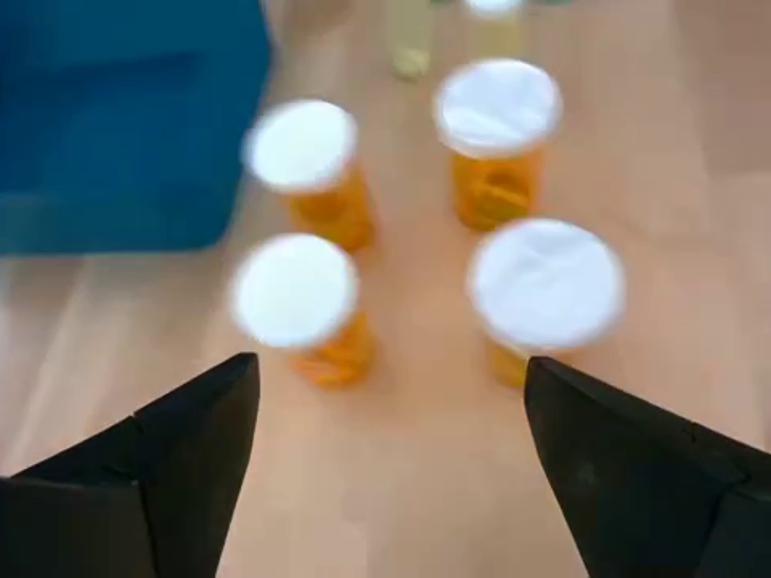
Should I tell a person facing the camera to turn to their left from the small pale bottle located at <407, 24> to find the white cap located at <545, 280>?
Answer:
yes
If a horizontal line swept up the image from its bottom edge, which would it touch first, the small pale bottle located at <407, 24> or the white cap located at <545, 280>?
Answer:
the white cap
If this camera image were flipped horizontally once, which side of the white cap located at <545, 280> would the small pale bottle located at <407, 24> be on: left or right?
Answer:
right
If you read the image row by row starting at the bottom edge, which of the white cap located at <545, 280> or the small pale bottle located at <407, 24> comes up first?
Answer:
the white cap
